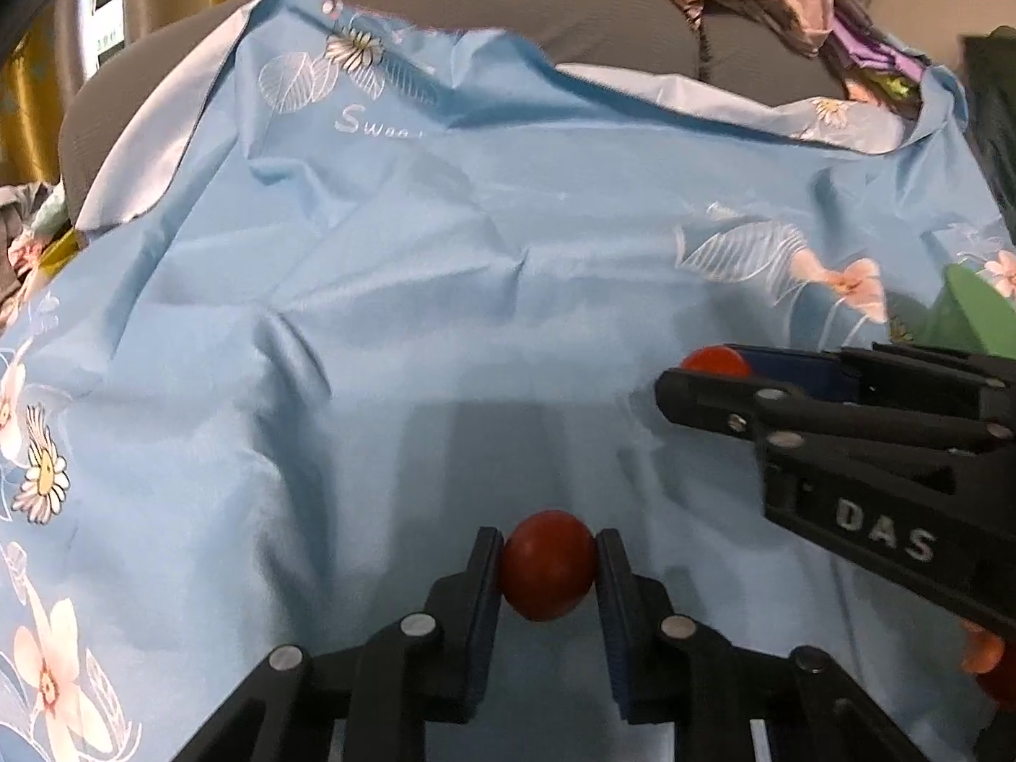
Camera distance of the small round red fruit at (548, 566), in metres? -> 0.104 m
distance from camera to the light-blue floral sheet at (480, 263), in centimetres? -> 17.6 cm
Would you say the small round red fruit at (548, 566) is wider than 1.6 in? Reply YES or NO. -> NO
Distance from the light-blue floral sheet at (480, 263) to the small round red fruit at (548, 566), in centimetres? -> 13.0 cm
